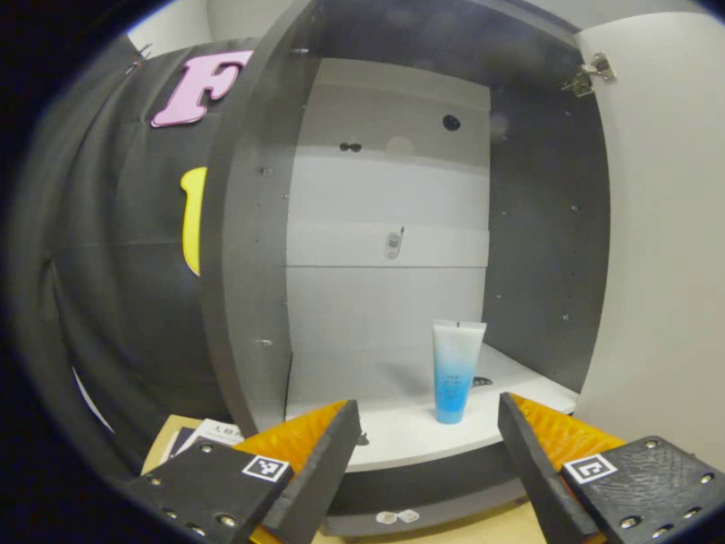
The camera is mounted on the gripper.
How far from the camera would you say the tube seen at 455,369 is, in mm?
271 mm
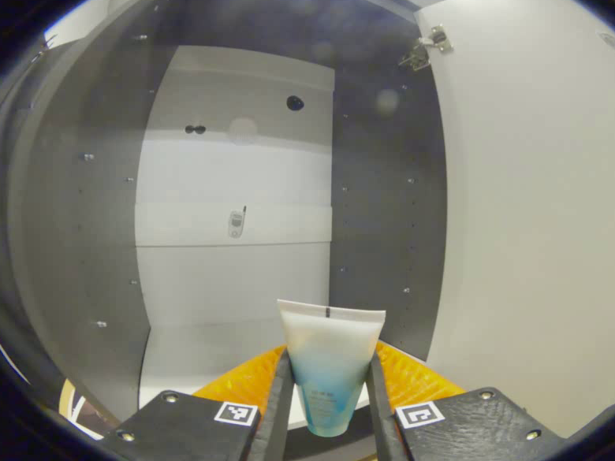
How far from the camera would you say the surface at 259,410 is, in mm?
69 mm
